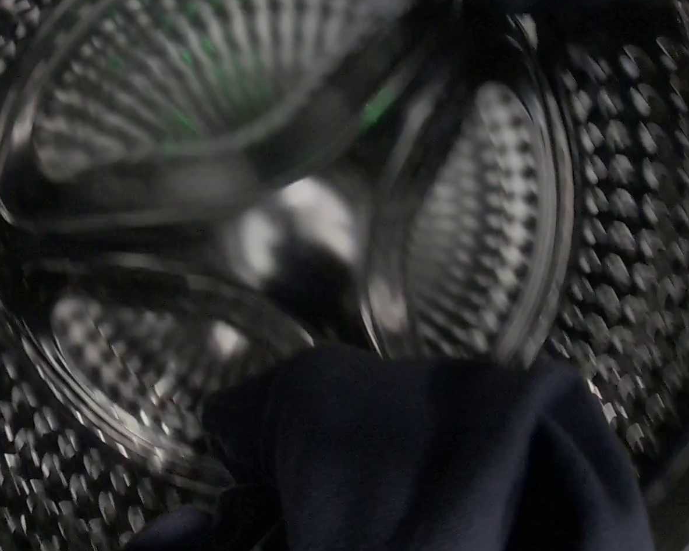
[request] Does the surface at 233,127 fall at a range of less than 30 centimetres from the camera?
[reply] Yes.
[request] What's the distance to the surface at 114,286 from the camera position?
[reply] Approximately 19.1 centimetres.
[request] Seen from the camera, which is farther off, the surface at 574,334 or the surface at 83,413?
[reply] The surface at 574,334.
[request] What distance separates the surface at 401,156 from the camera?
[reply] Approximately 19.7 centimetres.
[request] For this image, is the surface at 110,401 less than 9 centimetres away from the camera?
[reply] No.
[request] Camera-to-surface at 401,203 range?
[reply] Approximately 20.6 centimetres.
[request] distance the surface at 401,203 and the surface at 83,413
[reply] Approximately 30.1 centimetres.
